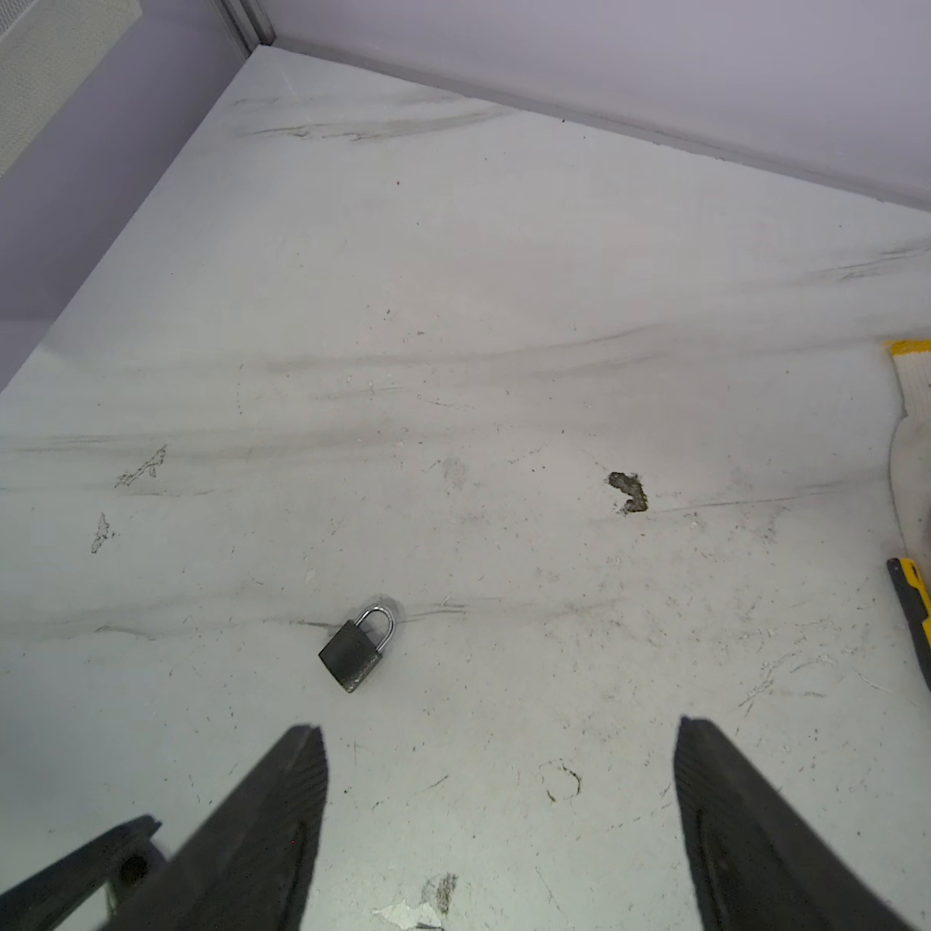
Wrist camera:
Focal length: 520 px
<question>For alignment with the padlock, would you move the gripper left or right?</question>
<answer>left</answer>
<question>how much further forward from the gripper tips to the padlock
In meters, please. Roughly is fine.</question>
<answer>0.18 meters</answer>
